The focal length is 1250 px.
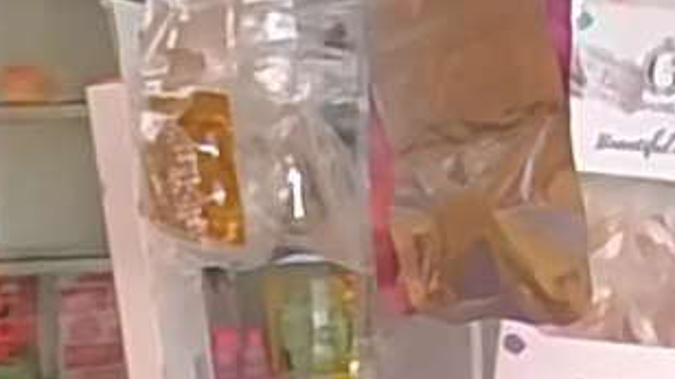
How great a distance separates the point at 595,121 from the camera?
0.334m

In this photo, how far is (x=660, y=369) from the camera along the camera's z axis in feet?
1.124

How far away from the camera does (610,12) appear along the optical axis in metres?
0.333

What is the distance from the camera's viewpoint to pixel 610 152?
1.102 feet

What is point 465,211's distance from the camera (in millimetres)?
297

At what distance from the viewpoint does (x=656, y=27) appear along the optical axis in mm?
330

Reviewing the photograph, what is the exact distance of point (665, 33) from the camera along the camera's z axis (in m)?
0.330

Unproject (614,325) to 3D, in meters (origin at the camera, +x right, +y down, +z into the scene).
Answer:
(0.078, 0.038, 0.347)

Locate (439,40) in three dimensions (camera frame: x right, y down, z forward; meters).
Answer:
(0.025, -0.036, 0.306)

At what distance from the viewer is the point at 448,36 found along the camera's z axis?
30.4 cm

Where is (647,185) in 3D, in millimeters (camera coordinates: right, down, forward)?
(85, -1, 339)

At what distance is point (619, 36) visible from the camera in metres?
0.332
